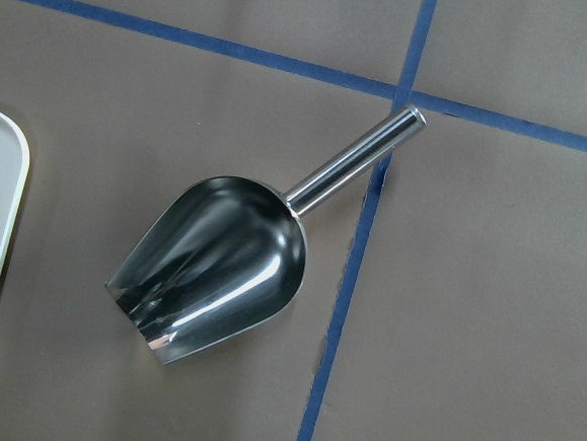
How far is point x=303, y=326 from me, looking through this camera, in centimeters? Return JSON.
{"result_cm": 33.4}
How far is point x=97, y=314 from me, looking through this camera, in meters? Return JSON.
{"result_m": 0.339}
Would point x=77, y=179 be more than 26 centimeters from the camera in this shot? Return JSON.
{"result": true}
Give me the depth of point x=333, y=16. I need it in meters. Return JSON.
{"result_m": 0.325}
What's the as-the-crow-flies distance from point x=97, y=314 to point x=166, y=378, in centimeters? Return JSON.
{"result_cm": 6.8}
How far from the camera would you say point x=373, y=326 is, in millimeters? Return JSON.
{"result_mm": 332}
